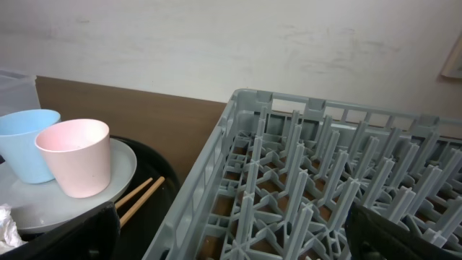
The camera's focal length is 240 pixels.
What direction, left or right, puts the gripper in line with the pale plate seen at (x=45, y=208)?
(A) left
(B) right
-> A
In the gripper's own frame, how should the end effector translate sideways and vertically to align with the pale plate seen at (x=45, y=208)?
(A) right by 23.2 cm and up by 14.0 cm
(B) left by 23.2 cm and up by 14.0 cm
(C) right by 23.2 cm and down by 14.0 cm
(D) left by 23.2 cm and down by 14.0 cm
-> D
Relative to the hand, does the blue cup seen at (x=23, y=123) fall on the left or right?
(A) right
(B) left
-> B
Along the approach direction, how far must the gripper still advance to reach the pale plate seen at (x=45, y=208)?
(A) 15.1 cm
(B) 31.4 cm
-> A
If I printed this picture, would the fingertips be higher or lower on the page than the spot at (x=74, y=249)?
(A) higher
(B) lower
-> A
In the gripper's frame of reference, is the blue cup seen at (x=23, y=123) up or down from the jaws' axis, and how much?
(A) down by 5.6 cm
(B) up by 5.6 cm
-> A
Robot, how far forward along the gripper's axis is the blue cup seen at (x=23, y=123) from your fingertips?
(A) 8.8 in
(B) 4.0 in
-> A
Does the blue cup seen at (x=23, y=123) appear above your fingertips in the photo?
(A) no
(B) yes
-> B
